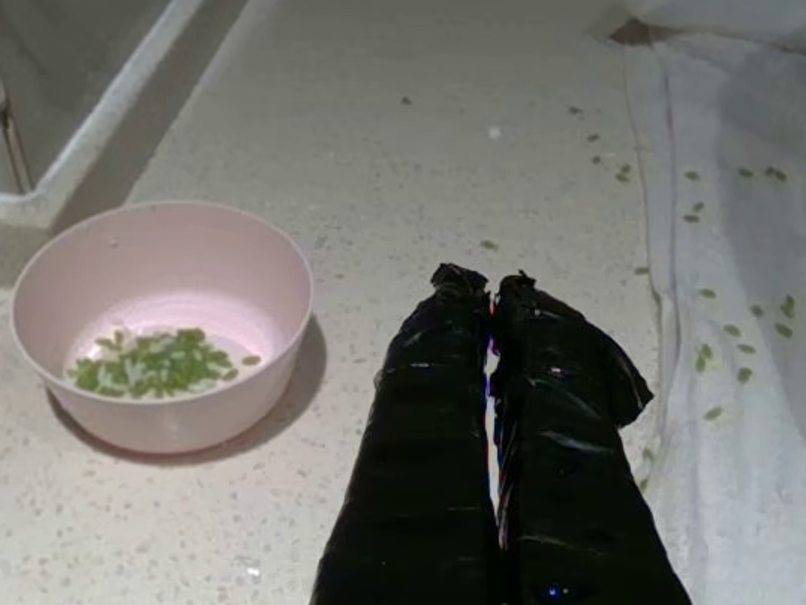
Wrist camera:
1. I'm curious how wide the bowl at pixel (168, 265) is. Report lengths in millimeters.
119 mm.
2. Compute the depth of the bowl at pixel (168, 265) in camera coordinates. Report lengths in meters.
0.441 m.
